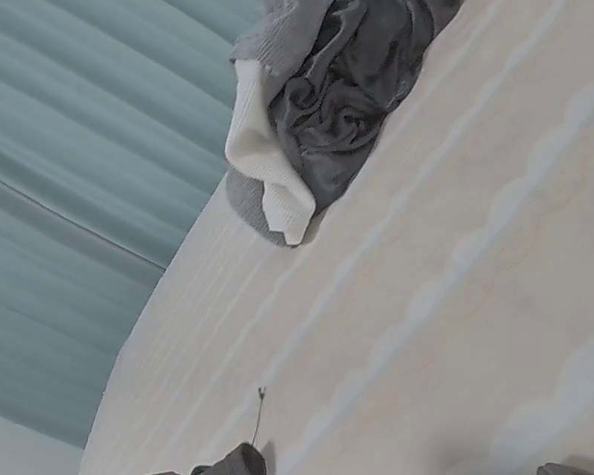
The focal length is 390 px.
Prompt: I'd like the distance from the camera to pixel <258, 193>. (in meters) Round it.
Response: approx. 0.34 m

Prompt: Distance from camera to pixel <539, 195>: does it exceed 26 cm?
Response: nope

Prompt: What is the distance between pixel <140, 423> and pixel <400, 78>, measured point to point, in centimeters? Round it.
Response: approx. 58 cm

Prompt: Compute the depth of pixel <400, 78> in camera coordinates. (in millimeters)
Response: approx. 310 mm

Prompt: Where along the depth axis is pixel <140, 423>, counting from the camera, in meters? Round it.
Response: approx. 0.55 m

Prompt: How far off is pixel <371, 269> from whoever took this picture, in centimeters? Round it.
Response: approx. 21 cm

